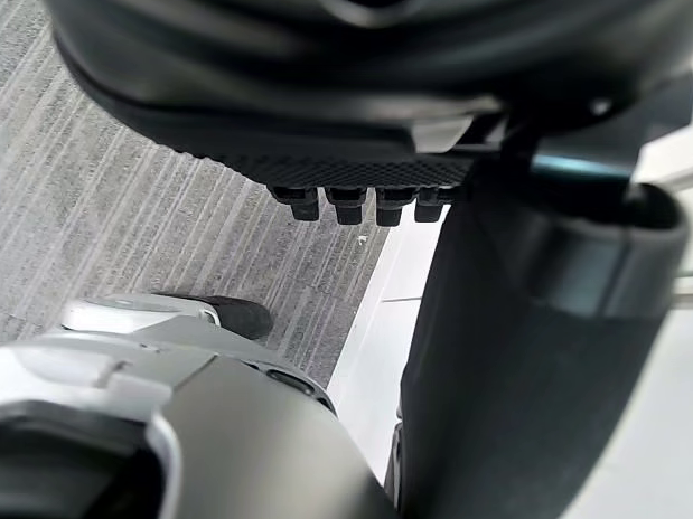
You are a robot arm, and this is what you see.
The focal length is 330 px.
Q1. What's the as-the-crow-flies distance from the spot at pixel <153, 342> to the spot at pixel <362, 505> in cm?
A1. approx. 18.1 cm

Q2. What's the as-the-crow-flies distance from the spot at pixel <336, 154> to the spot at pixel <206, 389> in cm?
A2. approx. 6.0 cm

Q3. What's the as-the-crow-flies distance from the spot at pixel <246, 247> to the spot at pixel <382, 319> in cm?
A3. approx. 26.7 cm

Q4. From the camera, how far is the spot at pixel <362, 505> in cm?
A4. approx. 6.6 cm

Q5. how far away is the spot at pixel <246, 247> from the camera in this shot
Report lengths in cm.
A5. approx. 58.9 cm

